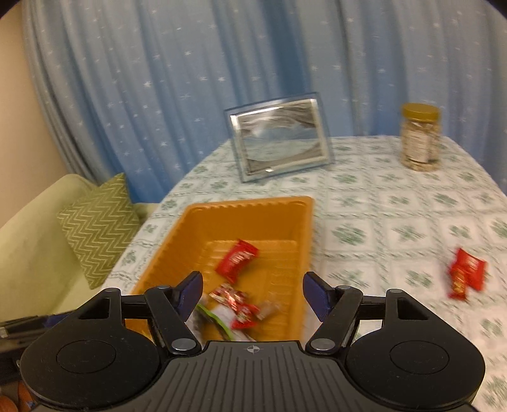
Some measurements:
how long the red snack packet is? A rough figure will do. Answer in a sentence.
That's around 6 centimetres.

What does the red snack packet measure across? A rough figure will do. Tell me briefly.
Looks like 3 centimetres.

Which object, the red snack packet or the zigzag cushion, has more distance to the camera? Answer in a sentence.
The zigzag cushion lies farther out.

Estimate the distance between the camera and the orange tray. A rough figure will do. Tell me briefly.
Around 35 centimetres.

